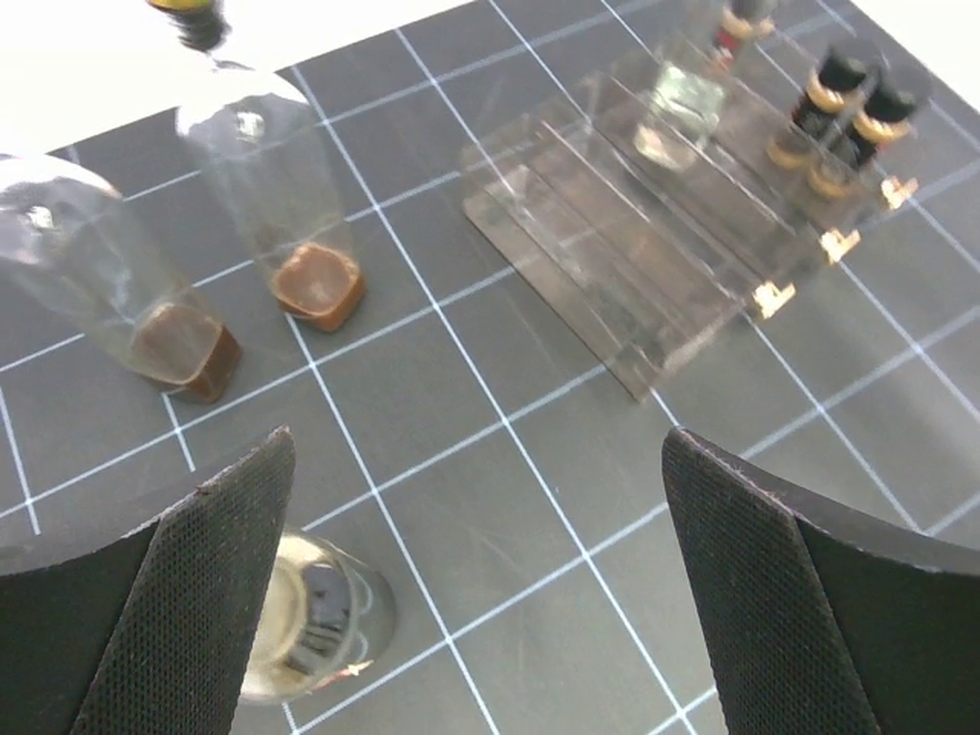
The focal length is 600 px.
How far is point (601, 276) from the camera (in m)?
0.49
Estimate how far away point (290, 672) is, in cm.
21.7
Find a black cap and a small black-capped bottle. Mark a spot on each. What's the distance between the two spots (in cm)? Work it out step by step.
Black cap: pixel (904, 91), depth ≈ 43.2 cm
Small black-capped bottle: pixel (852, 60), depth ≈ 44.2 cm
Offset across the image ≈ 4.2 cm
Depth offset = 44.2 − 43.2 = 1.0 cm
Total distance = √(offset across the image² + depth offset²) = √(4.2² + 1.0²) = 4.3 cm
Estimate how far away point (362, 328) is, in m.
0.46
